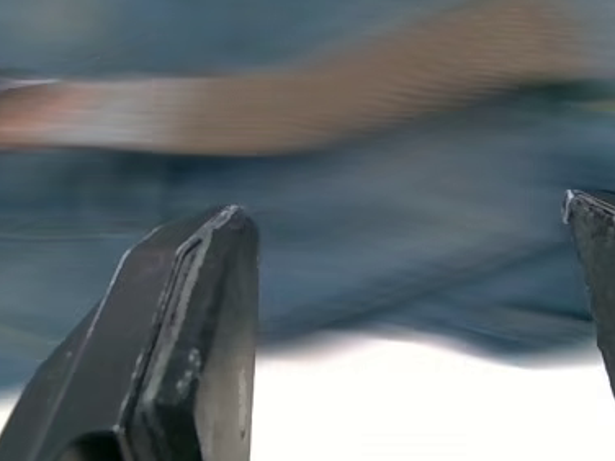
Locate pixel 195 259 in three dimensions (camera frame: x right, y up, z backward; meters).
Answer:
(-0.013, -0.003, -0.075)

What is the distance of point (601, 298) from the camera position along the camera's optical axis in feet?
0.296

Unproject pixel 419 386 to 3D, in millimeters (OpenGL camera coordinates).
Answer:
(34, -47, -196)

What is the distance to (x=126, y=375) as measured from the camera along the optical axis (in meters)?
0.061

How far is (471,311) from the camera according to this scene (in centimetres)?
19.3

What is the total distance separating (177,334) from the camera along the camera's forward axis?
0.214 ft

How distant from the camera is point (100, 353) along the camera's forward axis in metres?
0.064

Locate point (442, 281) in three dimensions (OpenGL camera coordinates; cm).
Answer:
(4.1, -1.5, -19.6)

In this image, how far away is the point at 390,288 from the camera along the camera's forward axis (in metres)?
0.202

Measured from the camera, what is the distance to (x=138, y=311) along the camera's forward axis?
6.7 cm

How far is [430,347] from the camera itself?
19.7 cm

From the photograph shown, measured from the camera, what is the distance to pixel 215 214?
0.084 meters
